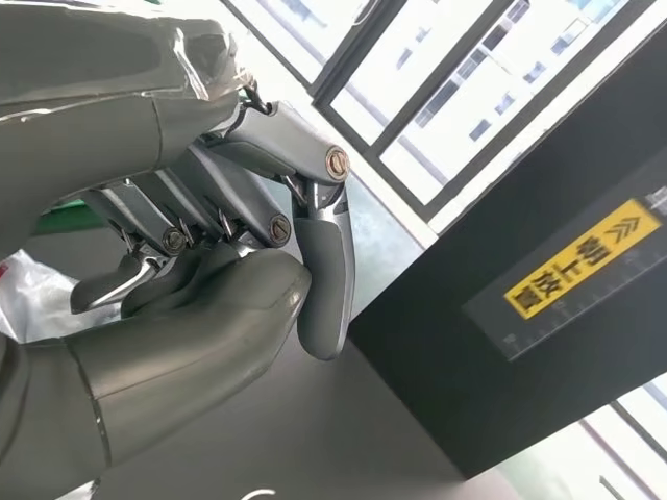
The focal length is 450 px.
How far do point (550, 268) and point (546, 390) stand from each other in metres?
0.077

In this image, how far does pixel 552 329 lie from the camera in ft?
0.911

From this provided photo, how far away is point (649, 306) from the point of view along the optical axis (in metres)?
0.252

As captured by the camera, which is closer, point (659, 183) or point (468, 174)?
point (659, 183)

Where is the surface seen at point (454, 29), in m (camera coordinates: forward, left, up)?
(2.050, -0.547, 1.000)

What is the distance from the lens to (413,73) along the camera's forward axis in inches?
86.05

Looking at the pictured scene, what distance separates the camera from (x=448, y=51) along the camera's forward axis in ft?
6.815

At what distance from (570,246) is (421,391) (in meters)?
0.142

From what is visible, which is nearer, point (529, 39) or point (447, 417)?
point (447, 417)

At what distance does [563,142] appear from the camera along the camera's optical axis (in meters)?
0.261

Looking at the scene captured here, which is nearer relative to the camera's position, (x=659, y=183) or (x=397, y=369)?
(x=659, y=183)

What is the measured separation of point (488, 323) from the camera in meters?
0.296

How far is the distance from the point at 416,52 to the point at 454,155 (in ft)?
1.776

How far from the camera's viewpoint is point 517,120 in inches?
76.78

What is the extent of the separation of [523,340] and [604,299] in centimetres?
5.2

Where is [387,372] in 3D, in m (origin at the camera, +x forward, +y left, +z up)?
(0.342, -0.040, -0.092)

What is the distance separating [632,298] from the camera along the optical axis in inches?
10.04
